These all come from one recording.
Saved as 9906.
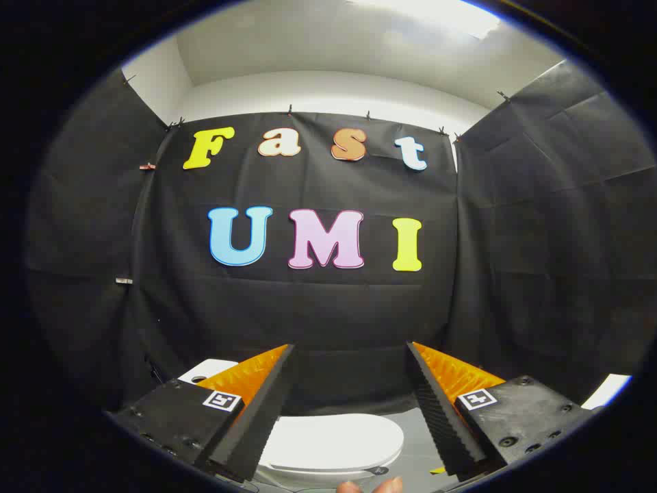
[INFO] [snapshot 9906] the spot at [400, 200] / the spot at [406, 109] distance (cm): 89
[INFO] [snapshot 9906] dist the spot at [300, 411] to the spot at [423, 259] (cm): 115
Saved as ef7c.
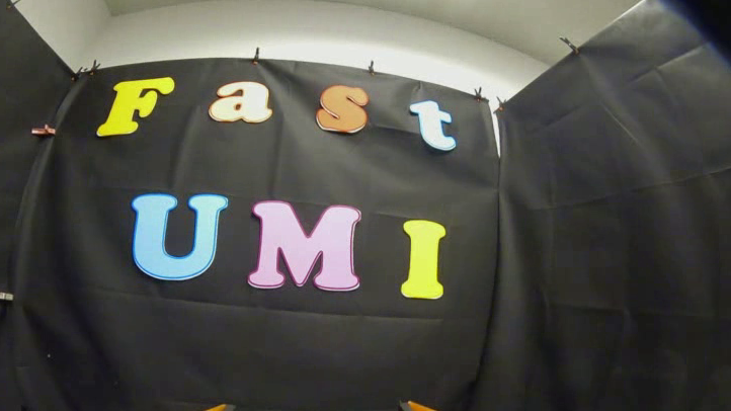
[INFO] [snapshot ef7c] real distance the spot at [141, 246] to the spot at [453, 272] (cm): 105
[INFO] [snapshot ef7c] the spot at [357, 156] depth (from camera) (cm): 120
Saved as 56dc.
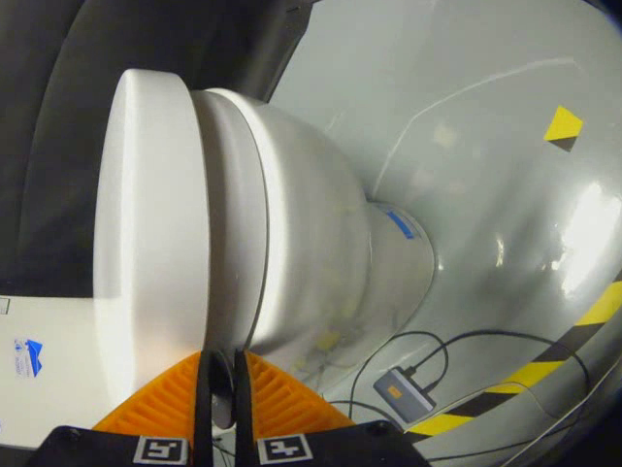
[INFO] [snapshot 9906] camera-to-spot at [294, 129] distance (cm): 113
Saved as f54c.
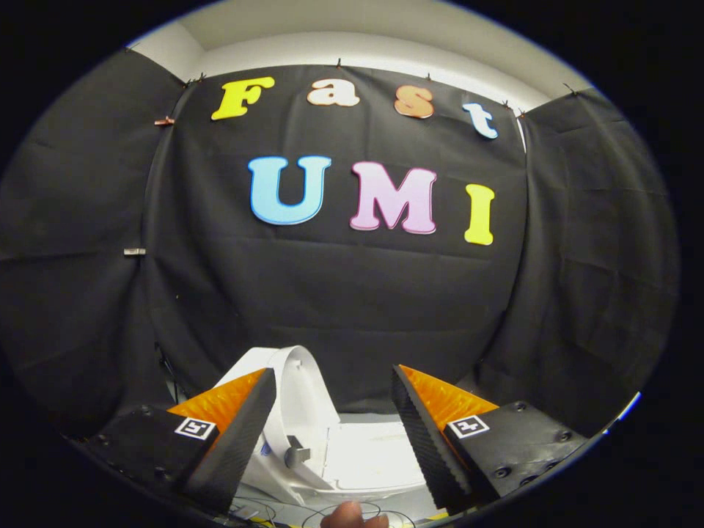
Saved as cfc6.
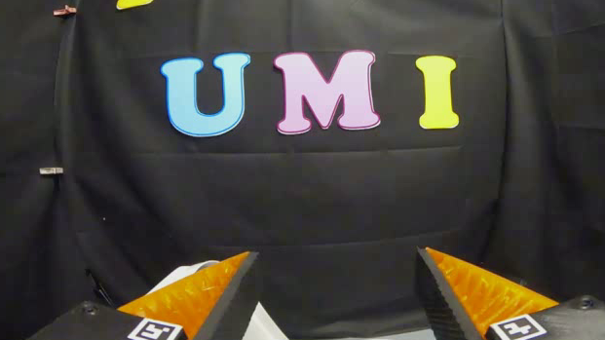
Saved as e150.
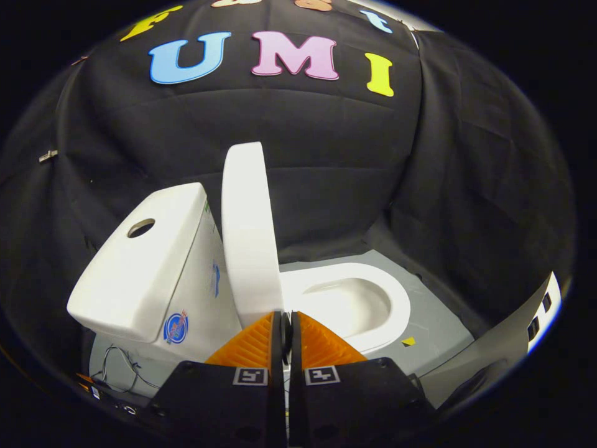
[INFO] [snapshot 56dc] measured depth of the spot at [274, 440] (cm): 7
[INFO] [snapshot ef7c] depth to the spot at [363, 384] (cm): 90
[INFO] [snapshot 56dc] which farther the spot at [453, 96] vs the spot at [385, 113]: spot at [385, 113]
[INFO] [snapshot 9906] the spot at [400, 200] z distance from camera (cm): 112
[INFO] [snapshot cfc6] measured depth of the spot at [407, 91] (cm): 103
